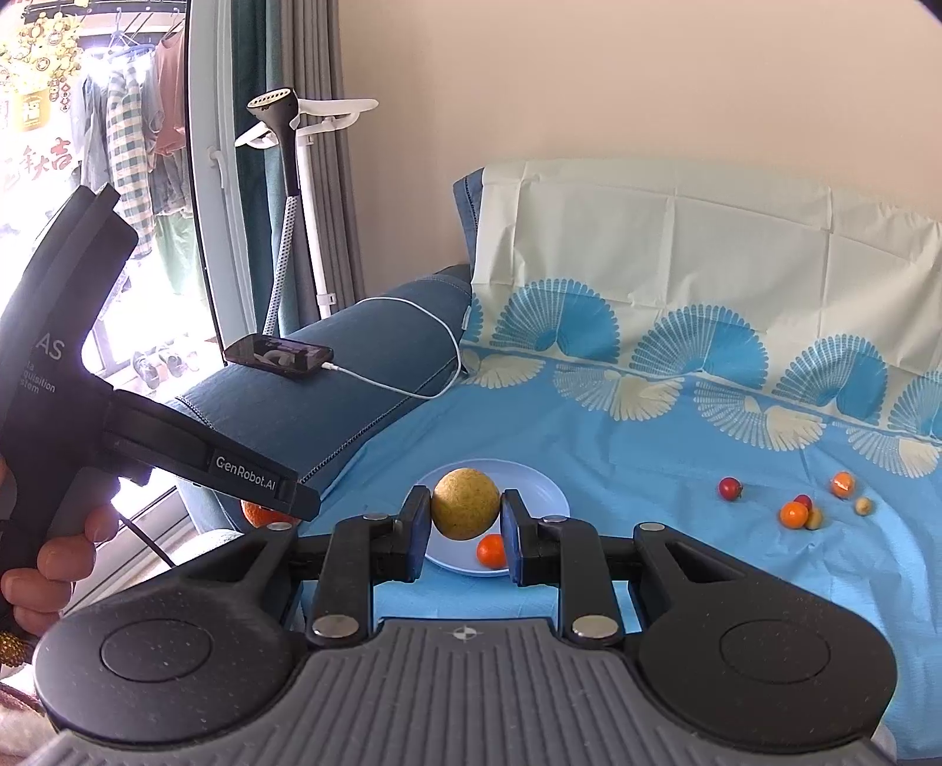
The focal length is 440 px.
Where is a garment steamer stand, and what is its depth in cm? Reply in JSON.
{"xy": [279, 110], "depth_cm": 73.5}
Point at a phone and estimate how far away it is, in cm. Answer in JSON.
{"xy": [263, 352], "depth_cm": 58.2}
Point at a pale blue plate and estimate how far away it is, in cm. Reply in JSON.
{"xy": [544, 498], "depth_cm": 54.1}
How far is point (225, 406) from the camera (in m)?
0.483
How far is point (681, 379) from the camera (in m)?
0.752
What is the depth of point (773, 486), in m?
0.518
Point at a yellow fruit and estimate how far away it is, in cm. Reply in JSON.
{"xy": [465, 498], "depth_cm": 12.8}
